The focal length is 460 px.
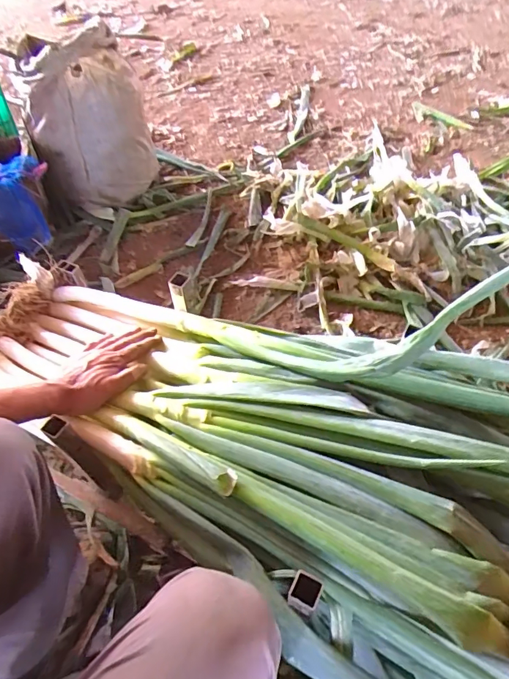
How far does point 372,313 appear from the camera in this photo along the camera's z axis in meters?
1.16

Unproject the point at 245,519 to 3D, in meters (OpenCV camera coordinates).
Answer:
(-0.009, 0.192, 0.490)

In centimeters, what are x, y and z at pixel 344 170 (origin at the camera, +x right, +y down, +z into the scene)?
(28.8, -54.1, 146.8)

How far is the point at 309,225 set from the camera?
1309mm

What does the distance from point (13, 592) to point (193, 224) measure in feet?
3.54

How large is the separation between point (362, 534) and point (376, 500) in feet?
0.14

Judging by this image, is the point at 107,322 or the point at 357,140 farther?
the point at 357,140

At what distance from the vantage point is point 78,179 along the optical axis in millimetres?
1366

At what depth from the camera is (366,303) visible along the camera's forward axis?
1156 mm

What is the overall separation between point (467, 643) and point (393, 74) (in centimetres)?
229.4

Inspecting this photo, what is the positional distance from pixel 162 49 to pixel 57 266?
6.029ft

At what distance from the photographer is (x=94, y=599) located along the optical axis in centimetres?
75.6

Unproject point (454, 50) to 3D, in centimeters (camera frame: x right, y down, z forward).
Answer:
(94.3, -136.5, 216.1)

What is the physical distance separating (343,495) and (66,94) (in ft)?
4.15

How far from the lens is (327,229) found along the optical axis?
129.0 centimetres

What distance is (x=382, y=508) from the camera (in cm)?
46.1

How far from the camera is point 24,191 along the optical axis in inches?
46.95

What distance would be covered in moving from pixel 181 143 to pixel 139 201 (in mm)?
383

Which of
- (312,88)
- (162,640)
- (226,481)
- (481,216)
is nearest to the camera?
(162,640)

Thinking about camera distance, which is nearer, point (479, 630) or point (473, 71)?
point (479, 630)

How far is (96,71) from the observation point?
1.23 metres

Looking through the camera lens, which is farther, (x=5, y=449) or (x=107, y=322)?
(x=107, y=322)

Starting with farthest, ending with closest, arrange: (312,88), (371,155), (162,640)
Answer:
(312,88) > (371,155) > (162,640)
